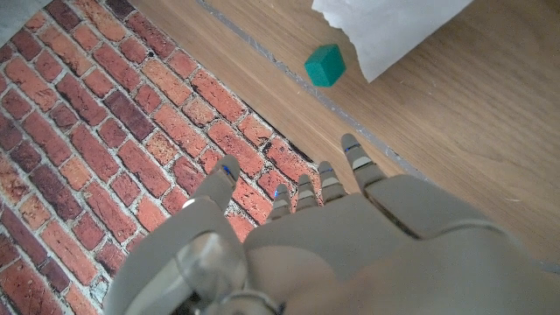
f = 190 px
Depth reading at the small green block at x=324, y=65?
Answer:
approximately 0.177m
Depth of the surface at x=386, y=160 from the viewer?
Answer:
approximately 0.265m
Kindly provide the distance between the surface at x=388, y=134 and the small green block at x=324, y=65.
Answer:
approximately 0.109m
